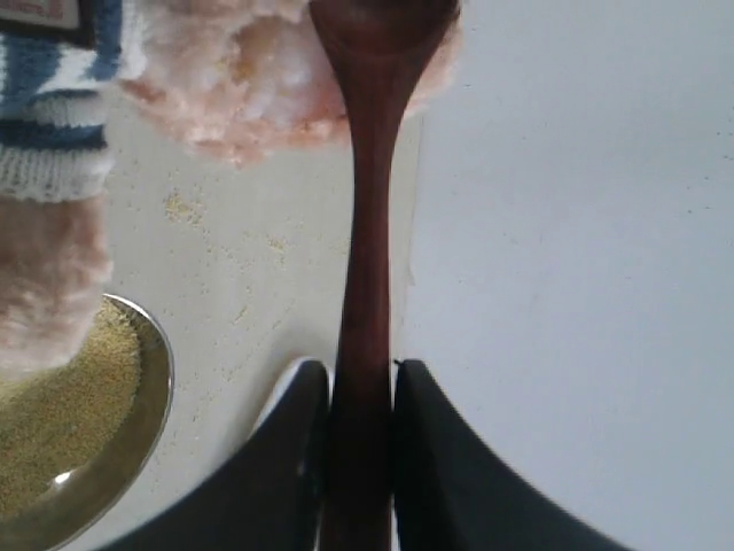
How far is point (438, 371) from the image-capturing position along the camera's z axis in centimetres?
66.4

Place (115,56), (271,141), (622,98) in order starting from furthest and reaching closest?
1. (622,98)
2. (271,141)
3. (115,56)

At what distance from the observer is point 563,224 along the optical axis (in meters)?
0.54

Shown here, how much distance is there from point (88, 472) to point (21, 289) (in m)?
0.22

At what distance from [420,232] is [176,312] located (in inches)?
12.70

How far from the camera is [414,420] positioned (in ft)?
0.30

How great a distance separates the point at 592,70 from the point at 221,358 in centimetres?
39.7

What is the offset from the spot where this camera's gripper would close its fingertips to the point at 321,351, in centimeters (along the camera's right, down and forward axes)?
(-4.1, 6.5, 43.0)

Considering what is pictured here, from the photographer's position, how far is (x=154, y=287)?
37.1cm

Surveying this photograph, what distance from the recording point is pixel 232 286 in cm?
43.0

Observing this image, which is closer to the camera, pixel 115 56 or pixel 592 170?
pixel 115 56

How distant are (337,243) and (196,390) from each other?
0.18 m

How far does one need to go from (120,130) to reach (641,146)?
16.15 inches

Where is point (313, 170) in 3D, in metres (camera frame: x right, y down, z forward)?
(-0.043, -0.069, 0.477)

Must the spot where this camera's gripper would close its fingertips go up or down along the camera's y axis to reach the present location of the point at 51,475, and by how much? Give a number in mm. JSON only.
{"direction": "down", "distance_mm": 87}

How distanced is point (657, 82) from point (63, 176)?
0.47 meters

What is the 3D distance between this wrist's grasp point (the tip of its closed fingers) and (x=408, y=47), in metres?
0.08

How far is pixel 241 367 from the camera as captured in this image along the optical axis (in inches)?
18.11

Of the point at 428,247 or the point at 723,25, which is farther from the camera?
the point at 428,247

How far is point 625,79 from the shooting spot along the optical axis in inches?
19.10

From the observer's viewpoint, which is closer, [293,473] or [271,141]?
[293,473]

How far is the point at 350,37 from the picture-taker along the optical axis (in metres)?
0.12

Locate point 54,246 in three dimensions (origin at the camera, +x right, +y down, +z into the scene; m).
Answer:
(-0.076, -0.001, 0.140)

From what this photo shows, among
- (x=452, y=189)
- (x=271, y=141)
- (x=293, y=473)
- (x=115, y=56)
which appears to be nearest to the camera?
(x=293, y=473)

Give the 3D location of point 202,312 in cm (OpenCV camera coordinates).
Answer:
(-11.8, 4.4, 41.1)

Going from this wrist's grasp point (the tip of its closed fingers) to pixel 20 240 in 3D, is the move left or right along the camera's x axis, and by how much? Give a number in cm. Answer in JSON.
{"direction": "left", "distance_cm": 8.1}

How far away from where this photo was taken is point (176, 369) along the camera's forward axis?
403mm
